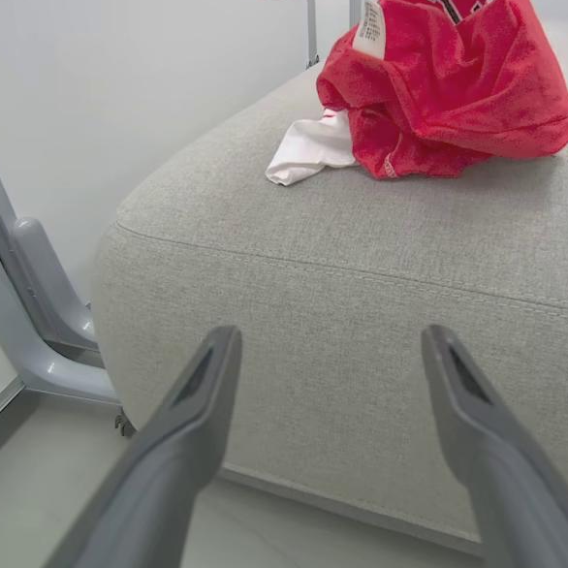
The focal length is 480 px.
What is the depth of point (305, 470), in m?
0.39
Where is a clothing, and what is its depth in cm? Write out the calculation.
Pixel: (455, 85)
Edges: (348, 123), (546, 36)
Size in pixels = sqrt((546 - 348)^2 + (123 - 36)^2) = 216 px
Actual size: about 13.1 cm
Distance from the camera = focal length * actual size / size in pixels = 480 * 13.1 / 216 = 29.1 cm
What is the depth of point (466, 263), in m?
0.29
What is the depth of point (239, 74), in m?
1.02
